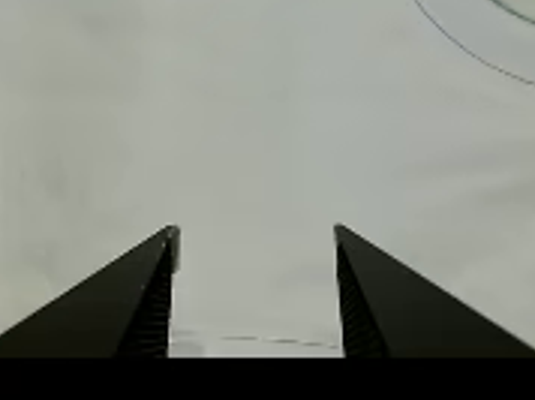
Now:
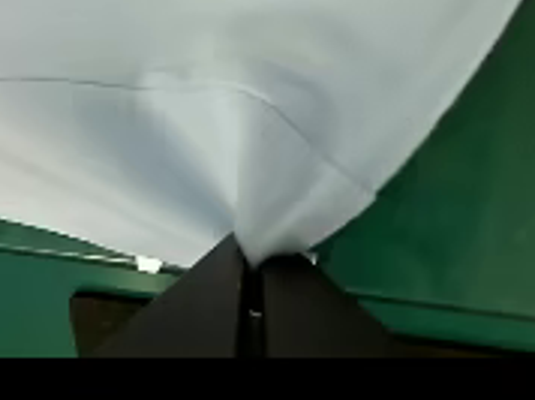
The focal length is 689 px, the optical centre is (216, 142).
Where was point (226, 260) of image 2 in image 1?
on the gripper
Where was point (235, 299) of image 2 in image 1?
on the gripper
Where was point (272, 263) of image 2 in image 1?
on the gripper
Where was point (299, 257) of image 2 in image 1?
on the gripper
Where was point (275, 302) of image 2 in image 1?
on the gripper
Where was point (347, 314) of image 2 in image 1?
on the gripper
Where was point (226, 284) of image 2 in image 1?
on the gripper
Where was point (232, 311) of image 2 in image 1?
on the gripper
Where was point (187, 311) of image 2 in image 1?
on the gripper
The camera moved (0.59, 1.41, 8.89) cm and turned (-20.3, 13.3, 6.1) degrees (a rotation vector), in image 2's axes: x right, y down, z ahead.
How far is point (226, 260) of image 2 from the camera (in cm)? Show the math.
In image 1: it moves with the camera, so can't triangulate
Estimated depth: about 14.3 cm
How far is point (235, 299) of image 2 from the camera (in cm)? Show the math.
In image 1: it moves with the camera, so can't triangulate
Estimated depth: about 12.7 cm
